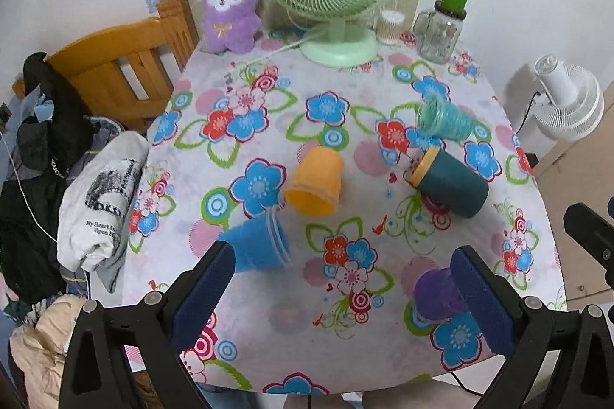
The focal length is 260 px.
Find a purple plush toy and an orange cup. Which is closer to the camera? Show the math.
Purple plush toy: at (231, 4), depth ≈ 42.3 cm
Orange cup: at (315, 187), depth ≈ 28.7 cm
Comparison: 28.7 < 42.3
Closer to the camera: orange cup
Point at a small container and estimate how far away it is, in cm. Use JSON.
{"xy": [389, 28], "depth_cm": 52.9}
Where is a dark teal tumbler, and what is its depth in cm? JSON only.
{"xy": [448, 187], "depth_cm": 33.1}
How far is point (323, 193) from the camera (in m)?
0.29
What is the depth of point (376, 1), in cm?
35.8
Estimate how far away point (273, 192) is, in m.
0.36
